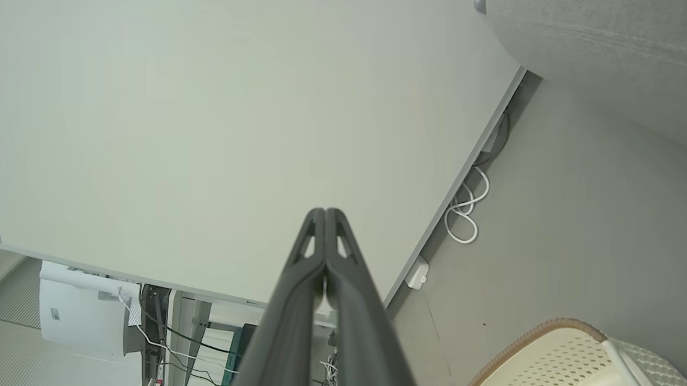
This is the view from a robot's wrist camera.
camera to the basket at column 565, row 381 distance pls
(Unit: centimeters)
about 44.5 centimeters
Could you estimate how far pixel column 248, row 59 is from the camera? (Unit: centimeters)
about 63.0 centimeters
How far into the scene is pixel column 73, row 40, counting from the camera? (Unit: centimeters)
about 56.9 centimeters
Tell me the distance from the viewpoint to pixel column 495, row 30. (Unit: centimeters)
about 39.1 centimeters
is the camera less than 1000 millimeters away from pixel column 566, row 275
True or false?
true
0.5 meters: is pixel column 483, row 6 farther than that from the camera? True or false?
true
